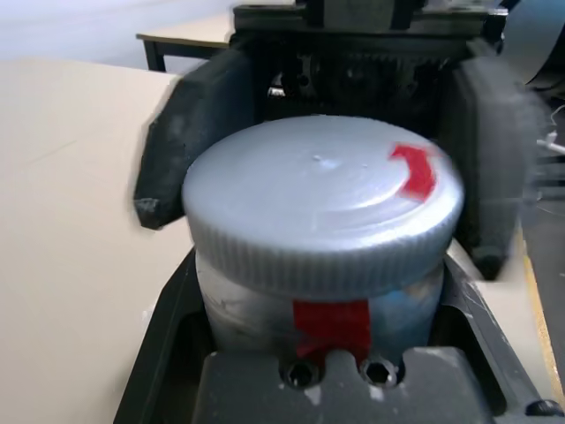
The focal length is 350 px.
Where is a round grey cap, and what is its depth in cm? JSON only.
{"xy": [314, 208], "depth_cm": 6.5}
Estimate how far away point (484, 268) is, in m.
0.07
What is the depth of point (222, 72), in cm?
10.1
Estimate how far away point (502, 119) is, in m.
0.08
